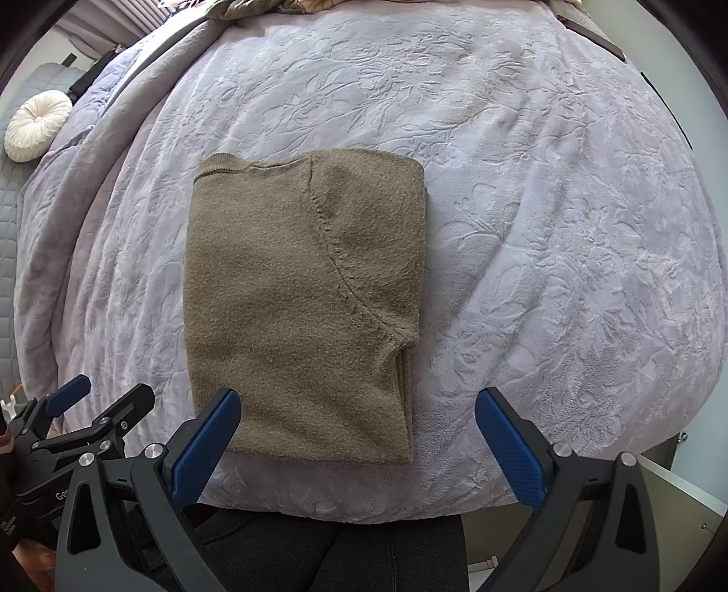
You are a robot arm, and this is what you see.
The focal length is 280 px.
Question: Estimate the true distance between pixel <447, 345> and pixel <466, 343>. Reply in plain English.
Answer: Looks like 15 mm.

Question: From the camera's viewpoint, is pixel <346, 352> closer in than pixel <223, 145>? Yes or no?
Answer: Yes

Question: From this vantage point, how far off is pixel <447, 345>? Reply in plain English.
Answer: 220 mm, roughly.

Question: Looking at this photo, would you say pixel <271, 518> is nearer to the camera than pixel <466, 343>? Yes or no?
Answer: No

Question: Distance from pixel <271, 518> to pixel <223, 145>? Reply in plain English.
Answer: About 458 mm apart.

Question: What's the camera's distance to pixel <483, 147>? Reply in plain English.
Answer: Close to 217 mm.

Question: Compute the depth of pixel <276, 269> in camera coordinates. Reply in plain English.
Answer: 209 mm.

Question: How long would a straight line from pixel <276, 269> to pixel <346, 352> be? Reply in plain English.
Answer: They're about 84 mm apart.

